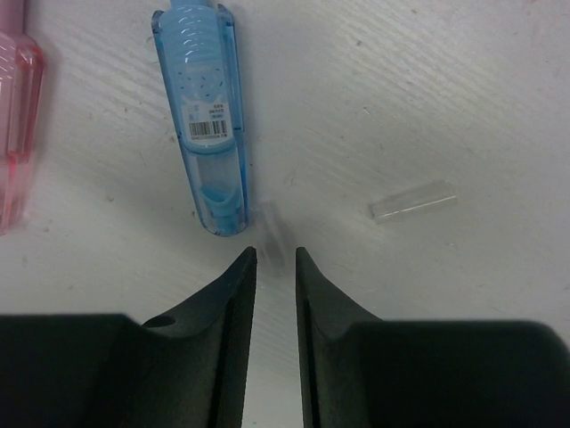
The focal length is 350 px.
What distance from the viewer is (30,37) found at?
0.403 ft

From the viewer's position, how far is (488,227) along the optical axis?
5.96 inches

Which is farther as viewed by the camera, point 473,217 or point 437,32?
point 473,217

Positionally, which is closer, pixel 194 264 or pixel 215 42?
pixel 215 42

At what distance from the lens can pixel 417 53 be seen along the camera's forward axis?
0.407 ft

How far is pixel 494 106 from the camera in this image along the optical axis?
0.430 feet

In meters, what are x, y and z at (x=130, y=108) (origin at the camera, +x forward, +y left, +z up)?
(0.133, 0.062, 0.042)

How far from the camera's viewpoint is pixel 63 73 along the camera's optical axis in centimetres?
12.8

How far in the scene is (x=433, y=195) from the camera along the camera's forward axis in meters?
0.146

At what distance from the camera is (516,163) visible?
5.50 inches

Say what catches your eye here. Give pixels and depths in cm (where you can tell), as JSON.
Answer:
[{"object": "small clear cap", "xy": [272, 234]}, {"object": "blue highlighter", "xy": [204, 117], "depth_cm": 12.0}]

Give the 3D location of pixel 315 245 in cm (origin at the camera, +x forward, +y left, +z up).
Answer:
(15.6, -1.1, -1.3)

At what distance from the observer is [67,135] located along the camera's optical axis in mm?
137

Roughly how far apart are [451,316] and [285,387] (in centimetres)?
9.6

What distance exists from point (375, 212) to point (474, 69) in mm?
65

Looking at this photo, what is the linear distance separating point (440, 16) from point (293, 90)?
5.7cm

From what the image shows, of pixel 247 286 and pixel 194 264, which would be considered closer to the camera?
pixel 247 286

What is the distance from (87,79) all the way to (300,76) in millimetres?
80
